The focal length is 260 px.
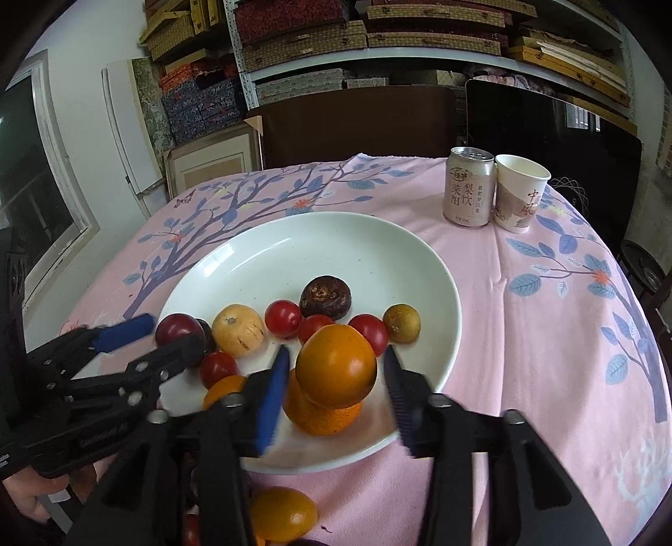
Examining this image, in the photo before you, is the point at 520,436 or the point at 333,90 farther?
the point at 333,90

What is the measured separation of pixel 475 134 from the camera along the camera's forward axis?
2.393 feet

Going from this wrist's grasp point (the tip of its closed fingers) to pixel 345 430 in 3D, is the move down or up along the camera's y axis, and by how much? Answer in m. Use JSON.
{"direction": "down", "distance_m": 0.050}

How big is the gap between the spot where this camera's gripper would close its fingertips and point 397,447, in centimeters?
7.5

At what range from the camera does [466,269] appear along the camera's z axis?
23.7 centimetres

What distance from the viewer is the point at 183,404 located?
14.8 cm

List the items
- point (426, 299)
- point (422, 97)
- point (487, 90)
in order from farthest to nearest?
point (422, 97)
point (487, 90)
point (426, 299)

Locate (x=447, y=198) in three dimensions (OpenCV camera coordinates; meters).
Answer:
(0.136, -0.109, 0.289)

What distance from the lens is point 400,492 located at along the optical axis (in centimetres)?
11.5

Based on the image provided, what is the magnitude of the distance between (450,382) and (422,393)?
10.0 centimetres

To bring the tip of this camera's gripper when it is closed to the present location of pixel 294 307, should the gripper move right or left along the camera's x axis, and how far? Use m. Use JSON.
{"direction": "left", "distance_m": 0.034}

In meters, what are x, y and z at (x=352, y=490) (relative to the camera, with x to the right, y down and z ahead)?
(0.009, 0.123, 0.121)

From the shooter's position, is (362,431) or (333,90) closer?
(362,431)

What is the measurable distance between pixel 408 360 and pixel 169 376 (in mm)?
152

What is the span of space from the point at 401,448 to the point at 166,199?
5.439 ft

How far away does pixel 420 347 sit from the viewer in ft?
0.569

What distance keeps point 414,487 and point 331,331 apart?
11.2 cm

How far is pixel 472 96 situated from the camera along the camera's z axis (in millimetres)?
635

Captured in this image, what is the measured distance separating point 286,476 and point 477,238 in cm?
30.0

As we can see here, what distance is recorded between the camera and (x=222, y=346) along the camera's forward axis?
0.176 metres

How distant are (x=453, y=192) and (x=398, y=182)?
134 mm

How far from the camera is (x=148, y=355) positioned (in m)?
0.110

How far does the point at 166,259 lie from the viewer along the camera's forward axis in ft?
1.129

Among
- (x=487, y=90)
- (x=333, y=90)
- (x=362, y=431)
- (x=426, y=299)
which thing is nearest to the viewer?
(x=362, y=431)

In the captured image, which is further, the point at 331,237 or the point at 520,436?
the point at 331,237

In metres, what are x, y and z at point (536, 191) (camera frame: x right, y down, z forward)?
(0.223, -0.107, 0.212)

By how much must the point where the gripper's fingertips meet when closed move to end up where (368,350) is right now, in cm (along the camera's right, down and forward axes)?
(1.3, -0.8, -1.8)
